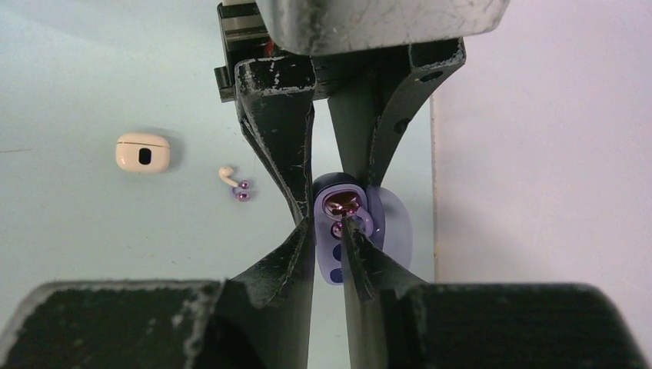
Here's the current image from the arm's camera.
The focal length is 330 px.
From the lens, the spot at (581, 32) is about 21.1 inches away.
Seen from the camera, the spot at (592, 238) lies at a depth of 19.0 inches.
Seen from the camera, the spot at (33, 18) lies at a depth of 13.4 inches.
